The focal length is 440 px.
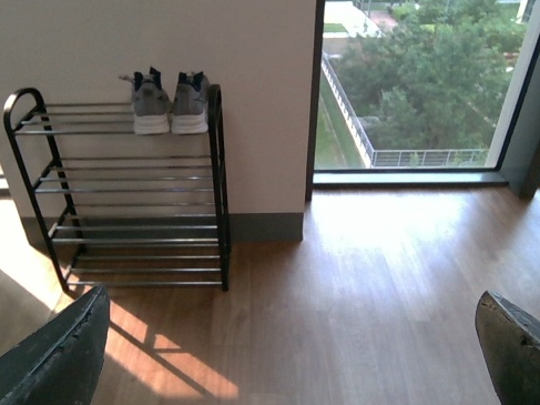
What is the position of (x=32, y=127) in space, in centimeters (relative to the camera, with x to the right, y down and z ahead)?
(-59.5, -18.9, 108.4)

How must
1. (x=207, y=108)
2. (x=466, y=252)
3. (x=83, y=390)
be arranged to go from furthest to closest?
(x=466, y=252) → (x=207, y=108) → (x=83, y=390)

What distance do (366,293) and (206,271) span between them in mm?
436

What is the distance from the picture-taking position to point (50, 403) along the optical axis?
0.244 ft

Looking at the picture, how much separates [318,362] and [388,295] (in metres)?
0.298

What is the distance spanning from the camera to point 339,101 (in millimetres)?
1488

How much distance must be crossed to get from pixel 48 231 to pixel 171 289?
366 millimetres

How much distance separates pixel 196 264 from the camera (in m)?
1.226

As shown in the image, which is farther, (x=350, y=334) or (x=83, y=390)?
(x=350, y=334)

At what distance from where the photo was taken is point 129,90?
1069 millimetres

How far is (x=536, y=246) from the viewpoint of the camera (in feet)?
4.551

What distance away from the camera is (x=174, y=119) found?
932mm

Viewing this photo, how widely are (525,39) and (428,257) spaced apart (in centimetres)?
77.0

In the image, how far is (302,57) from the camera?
1.057 meters

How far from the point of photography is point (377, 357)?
1.031 metres

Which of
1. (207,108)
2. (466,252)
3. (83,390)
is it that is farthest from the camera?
(466,252)

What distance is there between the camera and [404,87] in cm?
147.5

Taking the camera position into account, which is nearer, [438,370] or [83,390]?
[83,390]

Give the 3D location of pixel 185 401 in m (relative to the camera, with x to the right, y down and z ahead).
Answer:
(-0.178, 0.418, 0.921)

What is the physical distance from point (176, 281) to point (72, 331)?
1.153 meters

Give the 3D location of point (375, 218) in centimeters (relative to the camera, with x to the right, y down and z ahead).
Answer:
(35.4, 5.3, 149.9)

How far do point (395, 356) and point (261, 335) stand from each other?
31.8cm
